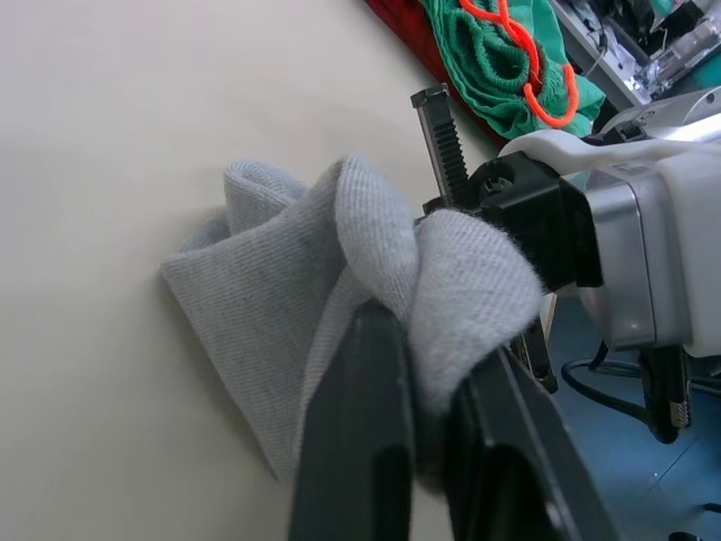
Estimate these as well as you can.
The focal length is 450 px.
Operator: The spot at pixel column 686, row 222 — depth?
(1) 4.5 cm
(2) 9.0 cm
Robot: 2
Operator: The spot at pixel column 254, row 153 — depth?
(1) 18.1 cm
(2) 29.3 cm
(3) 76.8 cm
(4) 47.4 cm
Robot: 1
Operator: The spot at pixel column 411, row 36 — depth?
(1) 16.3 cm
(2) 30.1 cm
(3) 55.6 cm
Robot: 2
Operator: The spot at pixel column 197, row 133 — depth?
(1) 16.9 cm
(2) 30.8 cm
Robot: 1
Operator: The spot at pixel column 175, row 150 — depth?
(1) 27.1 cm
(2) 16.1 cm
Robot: 2
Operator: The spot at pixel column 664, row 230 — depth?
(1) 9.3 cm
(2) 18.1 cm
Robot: 1
